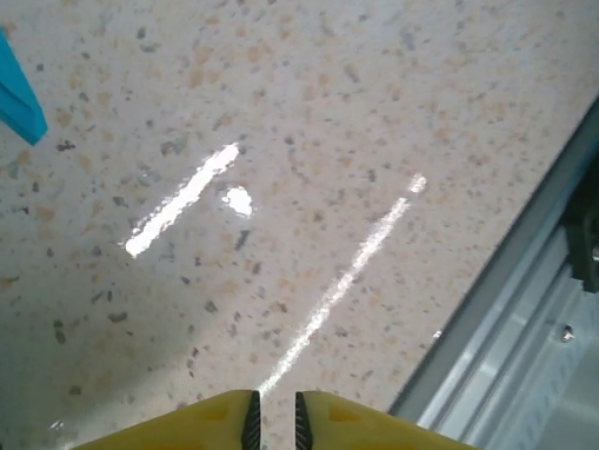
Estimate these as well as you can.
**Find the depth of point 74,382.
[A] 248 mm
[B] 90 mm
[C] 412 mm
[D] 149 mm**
B

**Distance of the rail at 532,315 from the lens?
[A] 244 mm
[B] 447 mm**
A

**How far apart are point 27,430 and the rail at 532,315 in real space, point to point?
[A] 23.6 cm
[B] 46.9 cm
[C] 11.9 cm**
A

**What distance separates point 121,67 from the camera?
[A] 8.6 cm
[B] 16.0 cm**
A

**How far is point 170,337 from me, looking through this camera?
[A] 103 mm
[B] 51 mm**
A

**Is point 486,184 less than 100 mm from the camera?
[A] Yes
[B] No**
B

